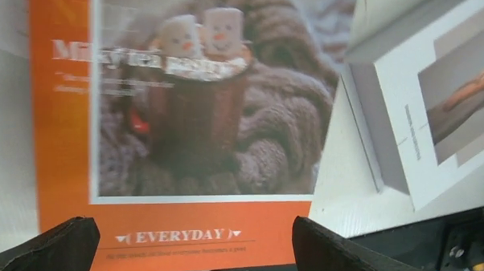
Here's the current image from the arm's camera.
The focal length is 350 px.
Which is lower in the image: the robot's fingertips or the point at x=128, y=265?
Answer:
The point at x=128, y=265.
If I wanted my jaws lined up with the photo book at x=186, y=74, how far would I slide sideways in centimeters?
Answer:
Left by 0.3 cm.
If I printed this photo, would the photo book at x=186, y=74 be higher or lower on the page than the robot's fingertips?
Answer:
Higher.
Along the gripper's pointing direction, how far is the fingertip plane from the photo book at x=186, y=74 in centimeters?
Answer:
~7.9 cm.
